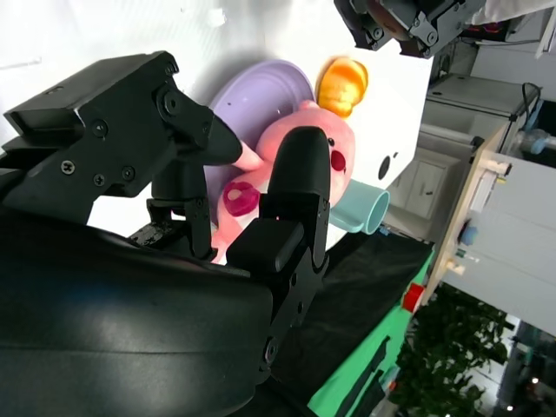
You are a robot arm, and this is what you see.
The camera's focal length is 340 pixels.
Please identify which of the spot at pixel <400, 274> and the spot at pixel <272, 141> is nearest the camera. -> spot at pixel <272, 141>
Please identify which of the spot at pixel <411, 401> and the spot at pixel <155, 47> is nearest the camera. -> spot at pixel <155, 47>
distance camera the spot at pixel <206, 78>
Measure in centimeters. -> 31.9
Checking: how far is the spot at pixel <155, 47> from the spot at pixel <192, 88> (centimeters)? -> 5.1
